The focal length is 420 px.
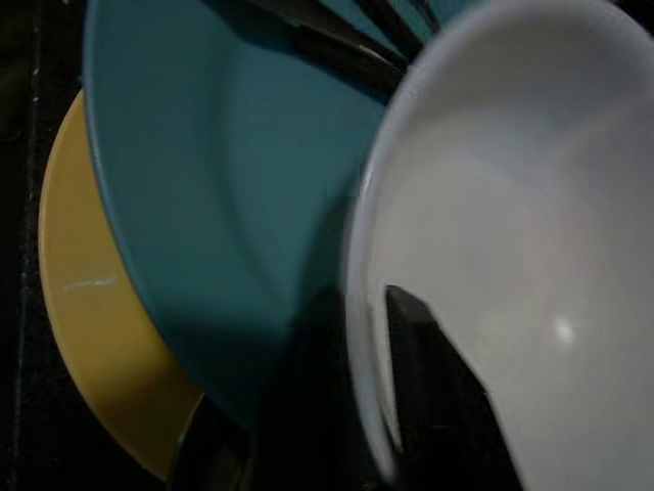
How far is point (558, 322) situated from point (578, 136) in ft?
0.207

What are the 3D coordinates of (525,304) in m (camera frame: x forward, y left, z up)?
(0.141, -0.068, -0.023)

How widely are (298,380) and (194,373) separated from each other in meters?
0.022

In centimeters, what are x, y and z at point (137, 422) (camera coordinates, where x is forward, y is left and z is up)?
(11.6, 5.4, -5.3)

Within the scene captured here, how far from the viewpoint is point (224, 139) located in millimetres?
113

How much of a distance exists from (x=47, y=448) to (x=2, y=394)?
2.0 centimetres

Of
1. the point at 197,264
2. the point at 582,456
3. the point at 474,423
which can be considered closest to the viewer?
the point at 474,423

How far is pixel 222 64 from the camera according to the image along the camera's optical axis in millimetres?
114

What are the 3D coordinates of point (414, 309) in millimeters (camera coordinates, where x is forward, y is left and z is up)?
(90, -19, -16)

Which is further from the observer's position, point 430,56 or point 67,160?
point 67,160

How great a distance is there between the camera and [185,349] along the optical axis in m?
0.081

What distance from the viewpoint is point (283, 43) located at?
12.9cm

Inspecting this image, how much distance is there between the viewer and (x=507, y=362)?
0.135 meters

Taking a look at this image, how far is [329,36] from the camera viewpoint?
5.26 inches

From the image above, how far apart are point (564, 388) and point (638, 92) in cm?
9.7

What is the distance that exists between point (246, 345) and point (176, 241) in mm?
27

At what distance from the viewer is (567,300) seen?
14.4cm

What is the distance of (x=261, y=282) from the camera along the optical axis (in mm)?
105

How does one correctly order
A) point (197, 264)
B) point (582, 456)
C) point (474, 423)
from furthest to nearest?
point (582, 456)
point (197, 264)
point (474, 423)

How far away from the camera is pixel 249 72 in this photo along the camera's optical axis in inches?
4.79

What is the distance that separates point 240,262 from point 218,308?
0.017 metres

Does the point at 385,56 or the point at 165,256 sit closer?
the point at 165,256

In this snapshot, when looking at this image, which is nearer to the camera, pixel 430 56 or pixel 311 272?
pixel 430 56
